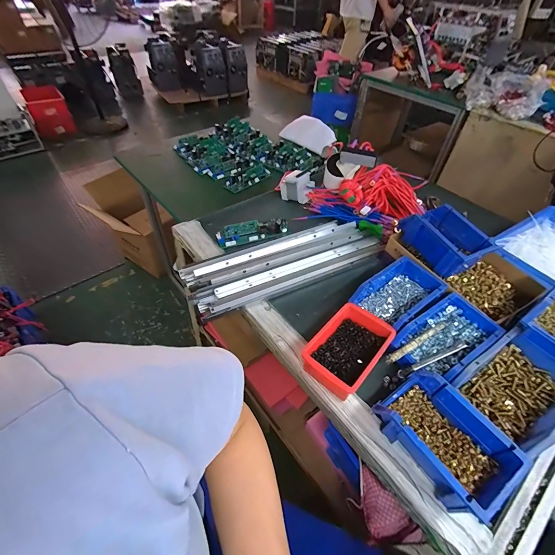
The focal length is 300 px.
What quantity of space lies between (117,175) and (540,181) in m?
1.96

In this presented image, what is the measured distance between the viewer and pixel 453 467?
0.39 meters

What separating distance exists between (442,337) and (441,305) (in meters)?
0.06

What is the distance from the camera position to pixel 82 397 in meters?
0.14

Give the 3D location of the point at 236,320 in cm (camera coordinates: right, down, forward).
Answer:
(-14.6, 15.1, 105.3)

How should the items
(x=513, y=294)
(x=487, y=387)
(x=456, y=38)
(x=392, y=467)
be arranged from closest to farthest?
(x=392, y=467), (x=487, y=387), (x=513, y=294), (x=456, y=38)

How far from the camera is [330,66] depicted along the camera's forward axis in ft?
7.12

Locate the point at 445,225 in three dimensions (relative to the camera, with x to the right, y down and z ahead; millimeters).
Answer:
(374, -115, 665)

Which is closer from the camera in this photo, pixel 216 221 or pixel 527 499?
pixel 527 499

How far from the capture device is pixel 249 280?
596 mm

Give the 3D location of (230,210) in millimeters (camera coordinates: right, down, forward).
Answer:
(-122, -174, 779)

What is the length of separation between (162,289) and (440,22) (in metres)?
2.21

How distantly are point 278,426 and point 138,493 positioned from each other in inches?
28.69

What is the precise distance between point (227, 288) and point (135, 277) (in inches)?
50.46

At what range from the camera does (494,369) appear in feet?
1.61

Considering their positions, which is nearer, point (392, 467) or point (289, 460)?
point (392, 467)

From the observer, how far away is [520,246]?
679 millimetres

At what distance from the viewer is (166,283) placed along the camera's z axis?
1.59 metres

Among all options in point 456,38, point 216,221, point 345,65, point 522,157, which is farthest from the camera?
point 345,65

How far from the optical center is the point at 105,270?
1.69m

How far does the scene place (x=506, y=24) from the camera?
157.2cm

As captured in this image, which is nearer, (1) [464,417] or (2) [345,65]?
(1) [464,417]
